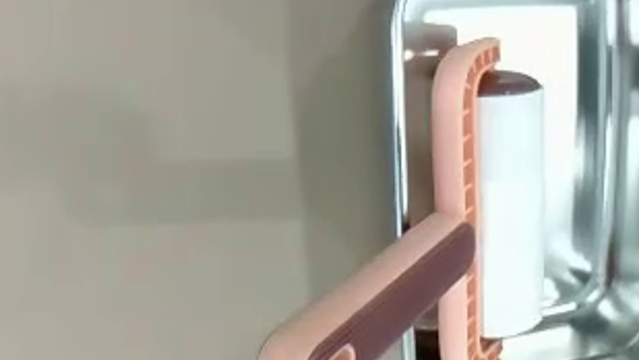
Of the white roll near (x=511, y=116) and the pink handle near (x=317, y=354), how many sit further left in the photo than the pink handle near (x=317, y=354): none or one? None
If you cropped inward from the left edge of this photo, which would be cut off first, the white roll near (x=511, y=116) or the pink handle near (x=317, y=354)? The pink handle
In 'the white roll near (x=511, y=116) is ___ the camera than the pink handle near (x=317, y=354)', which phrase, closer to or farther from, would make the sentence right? Farther from
